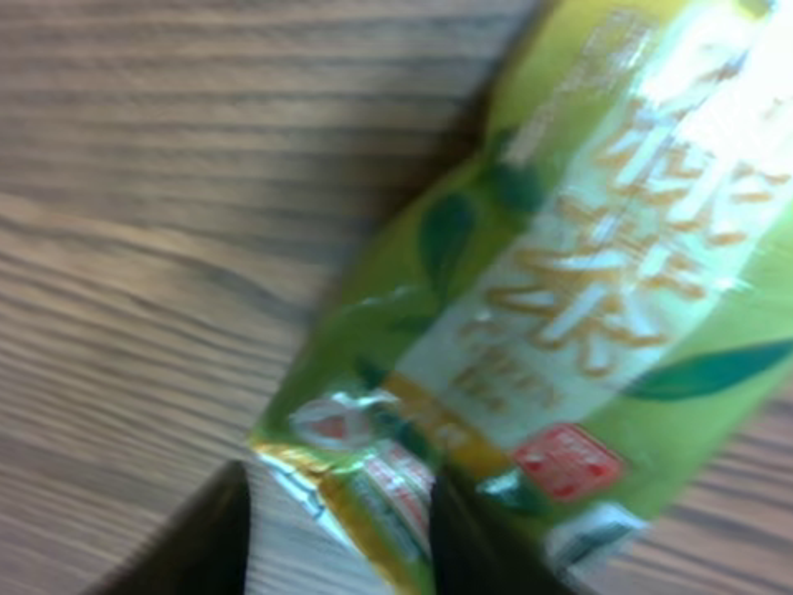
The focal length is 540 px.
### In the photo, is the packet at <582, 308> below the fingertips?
no

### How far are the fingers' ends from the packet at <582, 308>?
5.2cm

